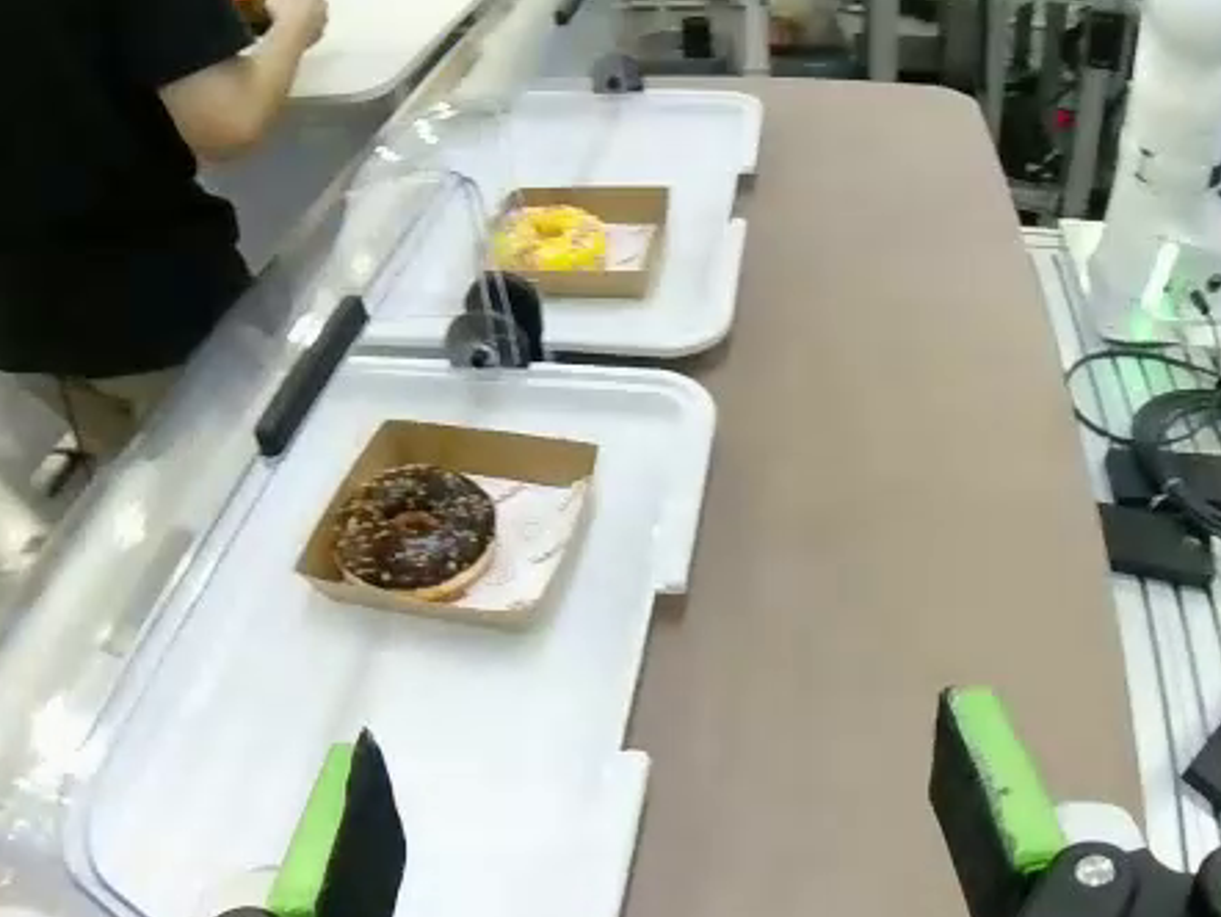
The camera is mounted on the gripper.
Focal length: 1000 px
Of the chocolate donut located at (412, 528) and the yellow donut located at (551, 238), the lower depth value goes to the chocolate donut.
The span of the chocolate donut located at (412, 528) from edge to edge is 3.7 inches.
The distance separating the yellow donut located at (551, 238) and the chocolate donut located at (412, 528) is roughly 12.3 inches.
